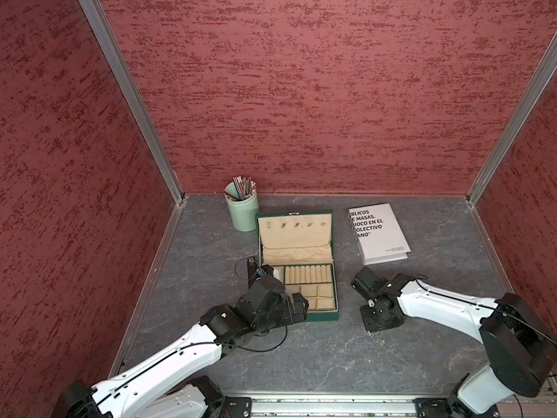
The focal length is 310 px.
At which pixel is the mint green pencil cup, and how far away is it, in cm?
(244, 213), 103.2 cm
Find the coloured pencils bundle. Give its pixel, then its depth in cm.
(244, 187), 106.1 cm
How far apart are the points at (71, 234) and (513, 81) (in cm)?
126.0
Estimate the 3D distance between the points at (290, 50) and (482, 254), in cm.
90.2
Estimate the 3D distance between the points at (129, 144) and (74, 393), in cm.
75.3
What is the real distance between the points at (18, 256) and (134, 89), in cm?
57.2
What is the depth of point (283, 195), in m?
1.262
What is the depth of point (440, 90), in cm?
93.4
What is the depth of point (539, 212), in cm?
91.2
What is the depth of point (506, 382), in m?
0.483
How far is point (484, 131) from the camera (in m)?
1.047
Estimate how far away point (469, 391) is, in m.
0.616
